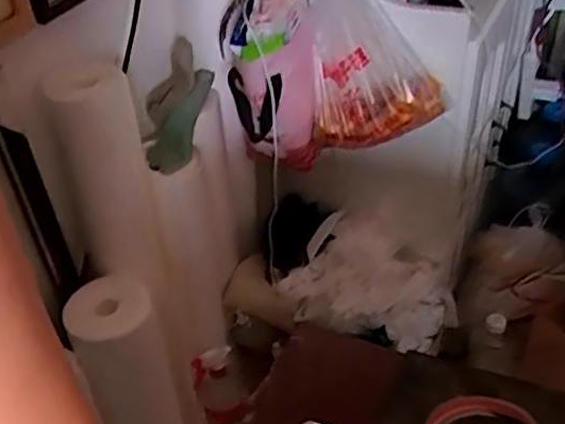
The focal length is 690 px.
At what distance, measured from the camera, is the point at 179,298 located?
4.024ft

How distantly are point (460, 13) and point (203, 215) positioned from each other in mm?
556

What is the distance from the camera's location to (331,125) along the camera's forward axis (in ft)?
3.97

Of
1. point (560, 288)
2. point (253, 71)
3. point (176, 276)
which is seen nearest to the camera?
point (253, 71)

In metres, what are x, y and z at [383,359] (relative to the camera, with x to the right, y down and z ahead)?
(0.081, 0.120, 0.553)

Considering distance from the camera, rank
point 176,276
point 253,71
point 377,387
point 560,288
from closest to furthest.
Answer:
point 377,387
point 253,71
point 176,276
point 560,288

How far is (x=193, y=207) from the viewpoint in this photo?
126.8 centimetres

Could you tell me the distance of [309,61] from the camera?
1187 millimetres

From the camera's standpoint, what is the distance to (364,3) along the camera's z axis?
1.21 meters

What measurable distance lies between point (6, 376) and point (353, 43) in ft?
3.32

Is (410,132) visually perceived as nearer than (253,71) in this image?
No

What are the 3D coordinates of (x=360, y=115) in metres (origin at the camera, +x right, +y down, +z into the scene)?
(0.126, -0.157, 1.166)

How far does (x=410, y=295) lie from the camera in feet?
4.25

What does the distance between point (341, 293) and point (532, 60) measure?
0.91 meters

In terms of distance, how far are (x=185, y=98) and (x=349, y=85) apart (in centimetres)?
27.9

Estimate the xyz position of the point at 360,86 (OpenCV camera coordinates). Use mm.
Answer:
(123, -199, 1146)

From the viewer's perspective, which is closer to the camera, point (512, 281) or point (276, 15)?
point (276, 15)

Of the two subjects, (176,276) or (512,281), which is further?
(512,281)

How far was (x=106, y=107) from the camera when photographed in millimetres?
1011

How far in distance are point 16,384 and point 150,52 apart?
1.02 metres

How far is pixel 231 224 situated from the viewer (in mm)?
1371

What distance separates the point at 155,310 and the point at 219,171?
0.36m

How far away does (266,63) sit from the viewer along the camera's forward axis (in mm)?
1072
